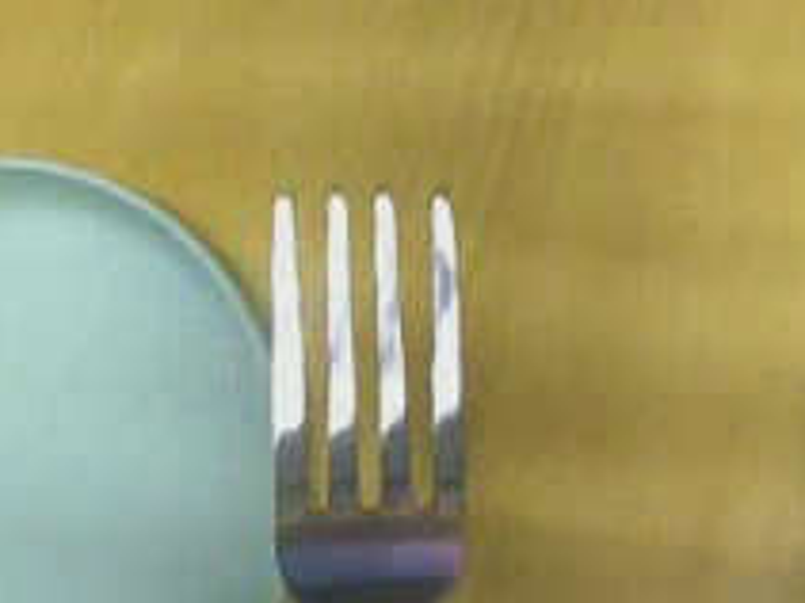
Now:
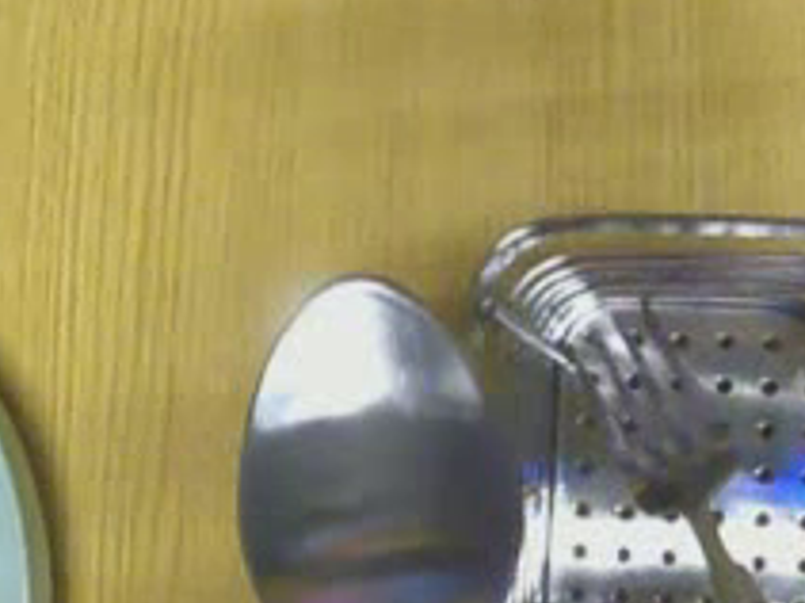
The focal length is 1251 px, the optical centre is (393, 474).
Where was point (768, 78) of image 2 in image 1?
out of view
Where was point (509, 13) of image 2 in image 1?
out of view
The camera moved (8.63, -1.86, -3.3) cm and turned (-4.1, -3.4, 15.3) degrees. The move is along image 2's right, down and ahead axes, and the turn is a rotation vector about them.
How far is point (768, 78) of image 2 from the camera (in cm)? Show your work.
Match in image 1: out of view, so can't triangulate
Depth ≈ 28.2 cm
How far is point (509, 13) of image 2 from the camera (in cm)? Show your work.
Match in image 1: out of view, so can't triangulate
Depth ≈ 30.4 cm
